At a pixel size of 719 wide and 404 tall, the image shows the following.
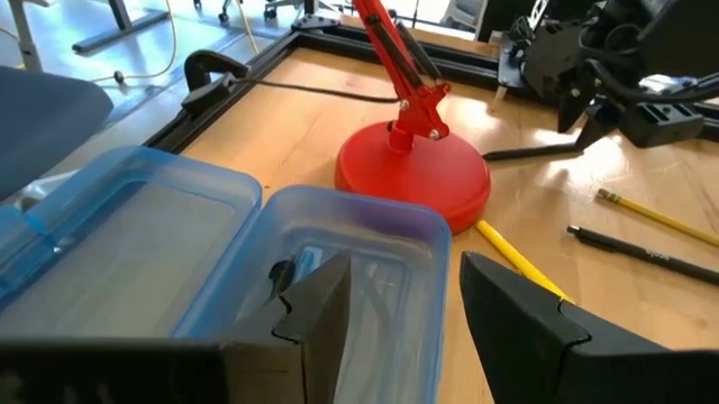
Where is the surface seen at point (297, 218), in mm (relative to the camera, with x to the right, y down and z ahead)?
(-54, 10, 302)

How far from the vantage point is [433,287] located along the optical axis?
0.894 ft

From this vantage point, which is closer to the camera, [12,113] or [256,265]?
[256,265]

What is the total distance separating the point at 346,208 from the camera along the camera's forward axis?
295 mm

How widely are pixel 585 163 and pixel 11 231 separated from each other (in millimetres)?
524

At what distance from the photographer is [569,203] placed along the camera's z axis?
1.195 ft

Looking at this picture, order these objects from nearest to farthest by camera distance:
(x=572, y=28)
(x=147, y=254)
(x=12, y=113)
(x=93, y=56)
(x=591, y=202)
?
(x=147, y=254)
(x=572, y=28)
(x=591, y=202)
(x=12, y=113)
(x=93, y=56)

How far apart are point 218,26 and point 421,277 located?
339.0 cm

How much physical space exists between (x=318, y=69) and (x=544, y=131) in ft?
1.045

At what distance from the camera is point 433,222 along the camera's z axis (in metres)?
0.284

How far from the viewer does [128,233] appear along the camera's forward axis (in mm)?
274

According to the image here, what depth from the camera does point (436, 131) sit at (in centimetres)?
31.3

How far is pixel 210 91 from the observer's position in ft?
1.174

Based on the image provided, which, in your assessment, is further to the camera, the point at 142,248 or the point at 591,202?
the point at 591,202

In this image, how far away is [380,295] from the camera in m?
0.265

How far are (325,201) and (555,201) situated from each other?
23.4 centimetres

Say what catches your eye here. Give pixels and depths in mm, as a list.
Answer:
- tray (388, 297): 265 mm

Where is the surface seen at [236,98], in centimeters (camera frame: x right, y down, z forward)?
(-15.1, -13.0, 43.4)
